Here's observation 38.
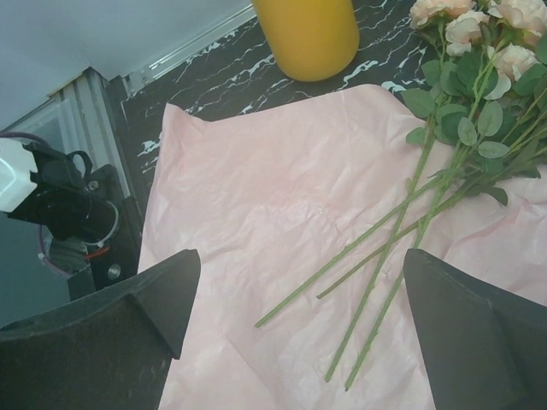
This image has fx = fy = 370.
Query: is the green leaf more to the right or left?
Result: right
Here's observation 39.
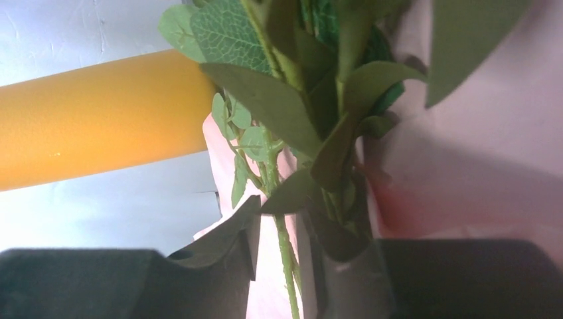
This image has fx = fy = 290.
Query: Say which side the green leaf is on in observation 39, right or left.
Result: right
